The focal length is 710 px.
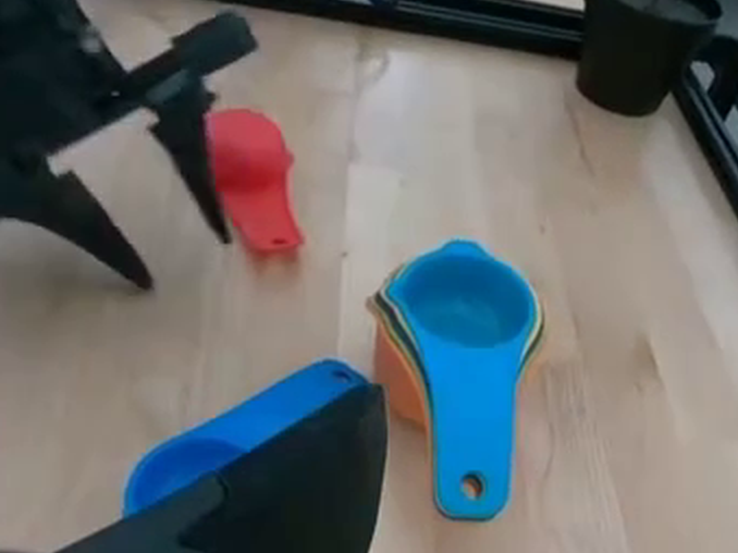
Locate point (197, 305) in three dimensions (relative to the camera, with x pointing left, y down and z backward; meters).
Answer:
(0.088, 0.016, -0.394)

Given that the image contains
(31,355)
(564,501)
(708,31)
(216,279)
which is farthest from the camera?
(708,31)

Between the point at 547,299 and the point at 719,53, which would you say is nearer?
the point at 547,299

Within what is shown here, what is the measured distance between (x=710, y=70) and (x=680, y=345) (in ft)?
1.226

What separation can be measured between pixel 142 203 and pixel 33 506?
192 millimetres

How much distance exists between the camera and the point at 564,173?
0.521 metres

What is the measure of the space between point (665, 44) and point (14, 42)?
44.5cm

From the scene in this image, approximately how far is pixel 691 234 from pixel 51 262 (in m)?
0.410

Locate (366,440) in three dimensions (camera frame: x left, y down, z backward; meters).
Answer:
(0.000, 0.022, -0.094)

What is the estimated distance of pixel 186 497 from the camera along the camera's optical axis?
0.238 ft

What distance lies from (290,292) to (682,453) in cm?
23.3

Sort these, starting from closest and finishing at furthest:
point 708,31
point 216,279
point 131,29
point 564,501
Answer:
point 564,501
point 216,279
point 708,31
point 131,29

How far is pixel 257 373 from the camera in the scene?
36.6cm

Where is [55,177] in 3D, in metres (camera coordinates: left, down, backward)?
(0.146, -0.047, -0.366)

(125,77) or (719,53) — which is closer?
(125,77)

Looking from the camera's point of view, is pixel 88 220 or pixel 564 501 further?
pixel 88 220

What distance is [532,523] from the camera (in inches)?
12.50

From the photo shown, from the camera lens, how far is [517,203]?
0.487m

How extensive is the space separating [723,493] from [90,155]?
42.1 cm

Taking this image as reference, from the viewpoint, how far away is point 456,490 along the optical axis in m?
0.268

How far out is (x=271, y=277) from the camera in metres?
0.414

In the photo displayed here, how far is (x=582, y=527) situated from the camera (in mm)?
317

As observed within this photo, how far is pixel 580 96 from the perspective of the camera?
0.606 m
